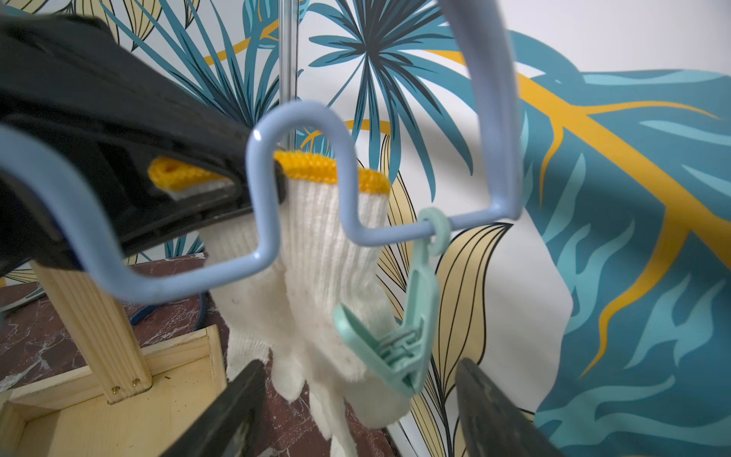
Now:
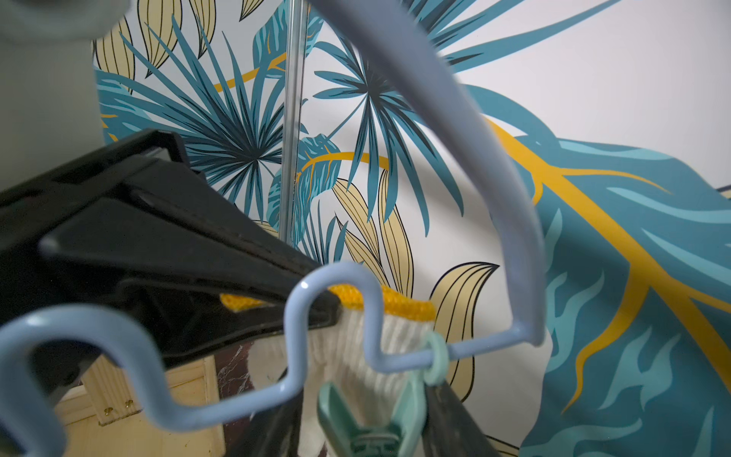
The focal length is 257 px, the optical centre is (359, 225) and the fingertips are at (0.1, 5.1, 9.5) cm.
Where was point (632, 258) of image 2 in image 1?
[668, 200]
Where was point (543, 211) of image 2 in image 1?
[563, 159]
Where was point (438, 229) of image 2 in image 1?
[445, 192]
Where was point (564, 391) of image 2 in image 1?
[585, 351]
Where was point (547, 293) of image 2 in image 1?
[567, 247]
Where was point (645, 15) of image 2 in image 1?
out of view
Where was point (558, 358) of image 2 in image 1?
[579, 318]
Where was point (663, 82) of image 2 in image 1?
out of view
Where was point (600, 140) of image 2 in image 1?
[634, 67]
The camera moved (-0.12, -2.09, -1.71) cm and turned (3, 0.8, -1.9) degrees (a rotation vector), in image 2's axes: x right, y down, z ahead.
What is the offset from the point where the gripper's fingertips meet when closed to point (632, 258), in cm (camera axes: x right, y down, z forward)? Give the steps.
Match in image 1: (668, 200)
Lens distortion: small, but non-square pixels can throw off triangulation
Depth by eye ≈ 17.6 cm
Right of the camera = (x − centre x) × depth ÷ focal length = (632 − 359) × 17.6 ÷ 257 = 18.7 cm
Down from the camera = (y − centre y) × depth ÷ focal length = (258 − 225) × 17.6 ÷ 257 = 2.3 cm
Offset = (right, down, depth) − fingertips = (18.7, 2.3, 17.6) − (0.1, 5.1, 9.5) = (18.6, -2.8, 8.1) cm
Would the fingertips close on that exact spot? no
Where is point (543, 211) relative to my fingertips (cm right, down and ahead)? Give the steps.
Match in image 1: (563, 159)
Lens distortion: small, but non-square pixels can throw off triangulation
Depth by eye ≈ 21.8 cm
Right of the camera = (x − centre x) × depth ÷ focal length = (543 − 359) × 21.8 ÷ 257 = 15.6 cm
Down from the camera = (y − centre y) × depth ÷ focal length = (211 − 225) × 21.8 ÷ 257 = -1.2 cm
Offset = (right, down, depth) − fingertips = (15.6, -1.2, 21.8) − (0.1, 5.1, 9.5) = (15.5, -6.3, 12.3) cm
Would the fingertips close on that exact spot? no
